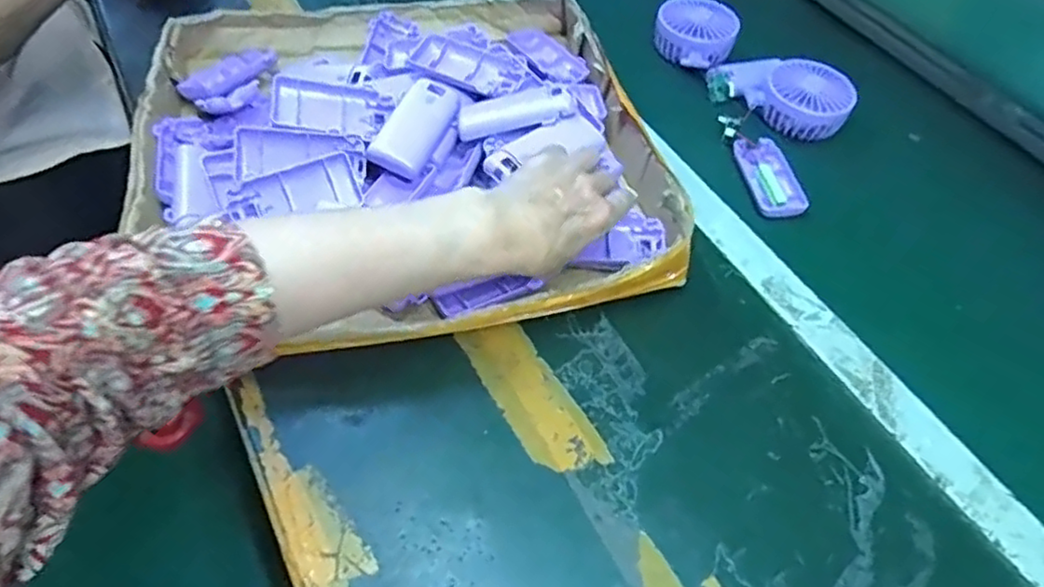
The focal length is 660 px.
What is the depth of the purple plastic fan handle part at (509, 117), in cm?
52.0
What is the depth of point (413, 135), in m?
0.515
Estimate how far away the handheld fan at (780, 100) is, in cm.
68.9
